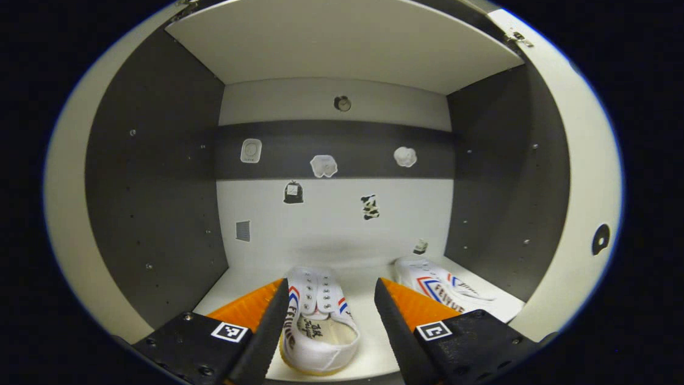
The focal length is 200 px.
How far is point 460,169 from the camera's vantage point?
1.213 ft

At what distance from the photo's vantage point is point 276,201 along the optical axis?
1.218 ft

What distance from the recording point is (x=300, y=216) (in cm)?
38.4

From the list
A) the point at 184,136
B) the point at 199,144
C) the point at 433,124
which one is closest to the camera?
the point at 184,136

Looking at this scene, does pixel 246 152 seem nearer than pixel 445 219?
Yes

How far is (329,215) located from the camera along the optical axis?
15.49 inches

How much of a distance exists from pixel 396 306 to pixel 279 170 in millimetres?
333

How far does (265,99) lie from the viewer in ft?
1.111

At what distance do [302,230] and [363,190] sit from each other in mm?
156

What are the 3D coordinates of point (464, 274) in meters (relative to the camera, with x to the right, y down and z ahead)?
(0.252, 0.186, 0.304)

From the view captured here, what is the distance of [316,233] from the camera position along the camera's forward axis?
1.293 feet

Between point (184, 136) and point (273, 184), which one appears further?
point (273, 184)

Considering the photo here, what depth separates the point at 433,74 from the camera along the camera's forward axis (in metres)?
0.311

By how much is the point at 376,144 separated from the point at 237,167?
0.951ft

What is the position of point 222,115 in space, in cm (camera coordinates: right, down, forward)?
(-25.1, -18.8, 32.7)

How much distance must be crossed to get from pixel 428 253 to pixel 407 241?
0.077m

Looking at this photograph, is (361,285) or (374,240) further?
(374,240)

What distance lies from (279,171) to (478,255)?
0.440 metres

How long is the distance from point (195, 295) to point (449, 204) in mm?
579

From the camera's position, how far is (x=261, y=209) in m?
0.368

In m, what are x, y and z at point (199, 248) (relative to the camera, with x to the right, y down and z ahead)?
(-0.246, 0.110, 0.257)

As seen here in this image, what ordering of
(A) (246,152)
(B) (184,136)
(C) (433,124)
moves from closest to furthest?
(B) (184,136)
(A) (246,152)
(C) (433,124)

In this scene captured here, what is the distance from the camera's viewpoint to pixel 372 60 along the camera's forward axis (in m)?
0.287
